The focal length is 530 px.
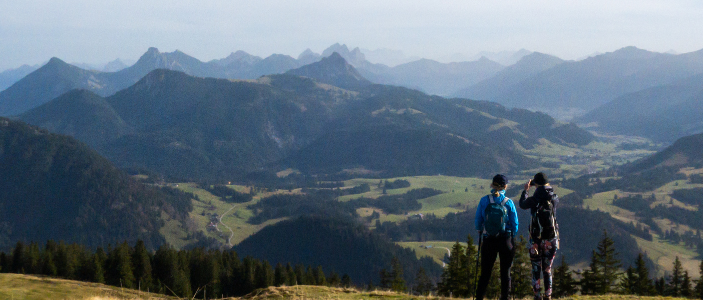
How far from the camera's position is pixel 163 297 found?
1737 inches

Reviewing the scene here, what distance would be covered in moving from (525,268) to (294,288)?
38.6 m

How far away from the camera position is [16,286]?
72825 mm

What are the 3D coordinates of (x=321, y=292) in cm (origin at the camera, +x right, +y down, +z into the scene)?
(-182, 865, 3178)

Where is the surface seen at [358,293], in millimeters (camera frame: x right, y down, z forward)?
(345, 8226, 30066)

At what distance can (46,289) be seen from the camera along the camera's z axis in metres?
74.2

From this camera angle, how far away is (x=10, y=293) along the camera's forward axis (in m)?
66.7

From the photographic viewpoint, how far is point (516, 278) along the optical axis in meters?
60.3

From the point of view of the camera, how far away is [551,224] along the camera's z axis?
1772 cm

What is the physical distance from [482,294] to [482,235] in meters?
1.97

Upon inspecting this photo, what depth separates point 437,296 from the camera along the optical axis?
29.7 m

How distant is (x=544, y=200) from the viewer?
17.9 m

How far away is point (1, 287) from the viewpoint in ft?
232

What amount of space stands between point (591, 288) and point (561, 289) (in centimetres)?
321

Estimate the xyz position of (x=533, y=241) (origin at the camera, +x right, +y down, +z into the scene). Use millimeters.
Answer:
(6305, 3260, 18648)
